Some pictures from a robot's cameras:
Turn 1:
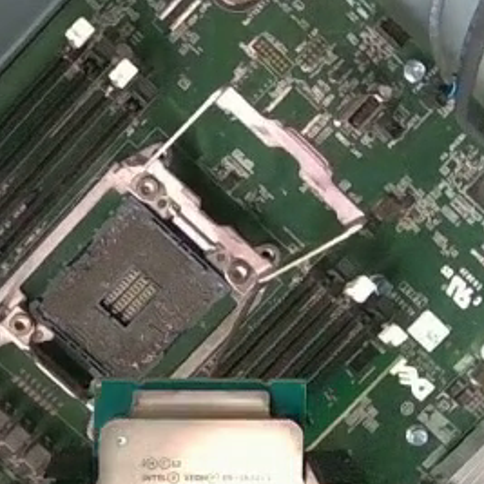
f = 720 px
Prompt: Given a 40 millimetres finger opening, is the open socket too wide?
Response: yes

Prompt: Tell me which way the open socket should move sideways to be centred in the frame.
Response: right

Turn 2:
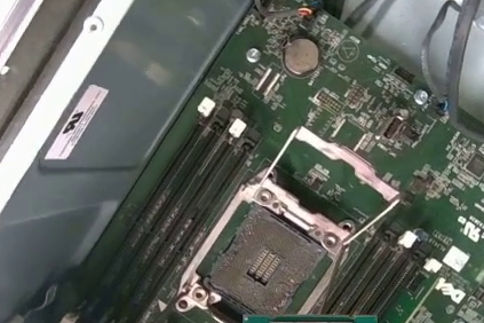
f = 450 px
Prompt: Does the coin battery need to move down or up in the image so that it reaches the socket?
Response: down

